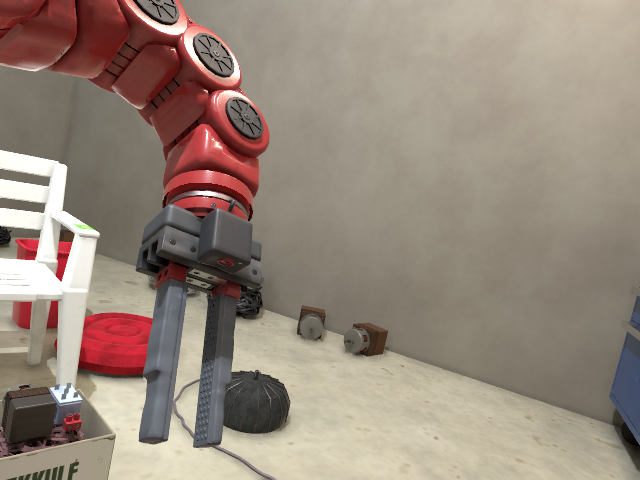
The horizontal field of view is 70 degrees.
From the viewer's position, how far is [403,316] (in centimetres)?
209.6

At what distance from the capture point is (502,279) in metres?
1.933

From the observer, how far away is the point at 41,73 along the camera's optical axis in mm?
2716

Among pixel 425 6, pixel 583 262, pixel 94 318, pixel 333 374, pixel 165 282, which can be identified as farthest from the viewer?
pixel 425 6

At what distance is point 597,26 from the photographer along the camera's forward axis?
180.5 centimetres

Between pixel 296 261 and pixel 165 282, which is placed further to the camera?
pixel 296 261

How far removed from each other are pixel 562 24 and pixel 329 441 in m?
1.823

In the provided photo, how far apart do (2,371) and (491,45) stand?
6.901 feet

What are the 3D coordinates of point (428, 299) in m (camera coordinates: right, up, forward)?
(0.488, -0.268, 2.053)

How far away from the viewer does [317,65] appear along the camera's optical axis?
2272 millimetres

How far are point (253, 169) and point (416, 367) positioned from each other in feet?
5.792

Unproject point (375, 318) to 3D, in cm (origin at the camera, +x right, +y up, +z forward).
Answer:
(26.1, -37.0, 214.8)

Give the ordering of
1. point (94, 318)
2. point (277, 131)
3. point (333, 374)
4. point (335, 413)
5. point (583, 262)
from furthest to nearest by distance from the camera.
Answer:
point (277, 131) → point (583, 262) → point (333, 374) → point (94, 318) → point (335, 413)

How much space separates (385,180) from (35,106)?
2.158m

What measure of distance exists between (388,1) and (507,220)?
3.788 ft

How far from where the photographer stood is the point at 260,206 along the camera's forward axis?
2.393 meters

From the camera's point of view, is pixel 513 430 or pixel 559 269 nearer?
pixel 513 430

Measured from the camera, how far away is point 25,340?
1.405m

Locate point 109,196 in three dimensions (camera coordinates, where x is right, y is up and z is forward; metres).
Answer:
(-1.296, 0.268, 2.808)

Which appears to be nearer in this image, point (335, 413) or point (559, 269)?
point (335, 413)

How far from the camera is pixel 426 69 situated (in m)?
2.063

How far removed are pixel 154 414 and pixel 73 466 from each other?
471 millimetres

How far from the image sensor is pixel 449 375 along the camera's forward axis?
6.404 feet
